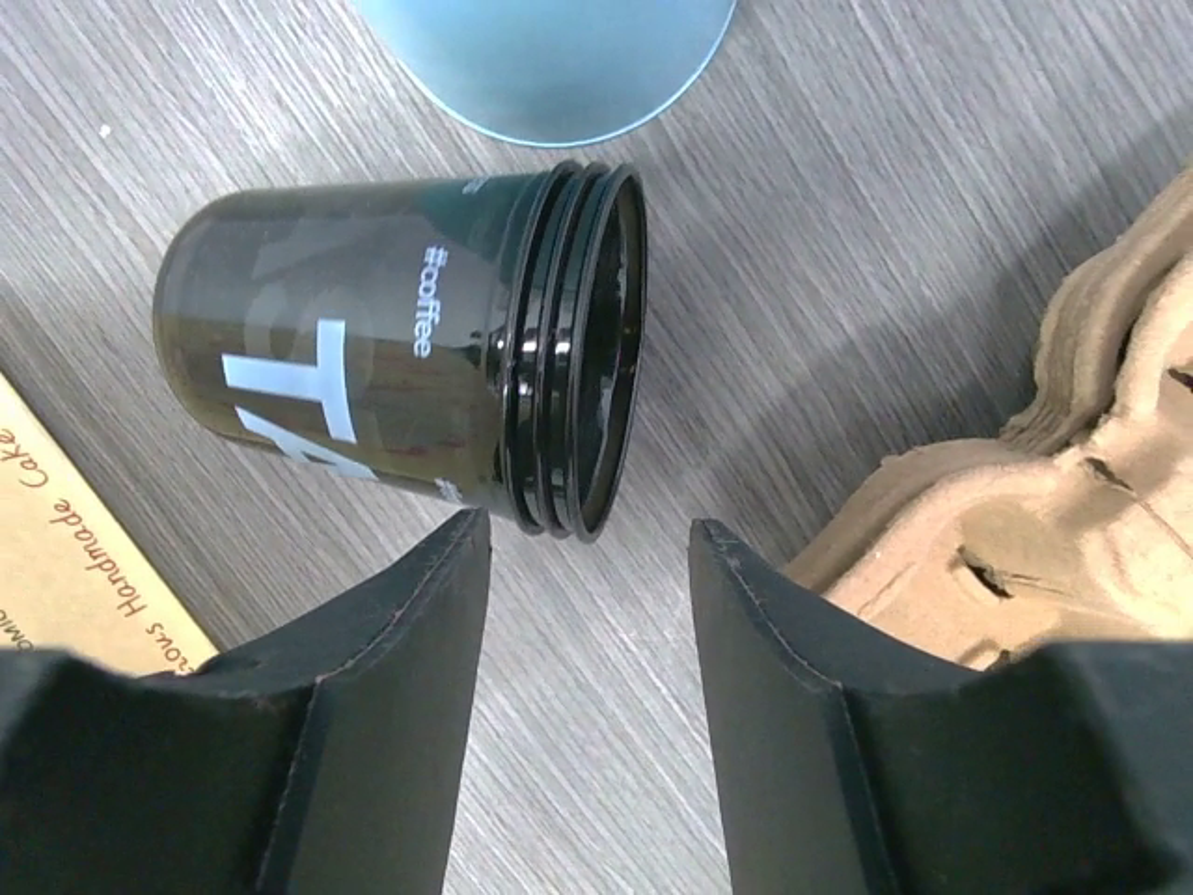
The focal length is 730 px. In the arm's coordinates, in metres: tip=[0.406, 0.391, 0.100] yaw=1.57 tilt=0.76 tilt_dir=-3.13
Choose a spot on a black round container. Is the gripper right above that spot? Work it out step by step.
Black round container: at (433, 336)
Spot straight below the gripper: (587, 524)
Gap right in the picture ≈ -0.029 m
Gap up in the picture ≈ 0.040 m
Picture right, in the arm's axes = (cos(yaw), sin(yaw)) = (cos(1.57), sin(1.57)) = (0.001, 1.000)
Picture up, in the arm's axes = (-sin(yaw), cos(yaw)) = (-1.000, 0.001)
Move = gap right × picture right + gap up × picture up = -0.029 × (0.001, 1.000) + 0.040 × (-1.000, 0.001) = (-0.040, -0.029) m
New position = tip + move = (0.406, 0.391) + (-0.040, -0.029) = (0.366, 0.362) m
Length of the move = √((-0.040)² + (-0.029)²) = 0.049 m
Lined up (within 0.02 m)? 0.049 ≥ 0.02, so no
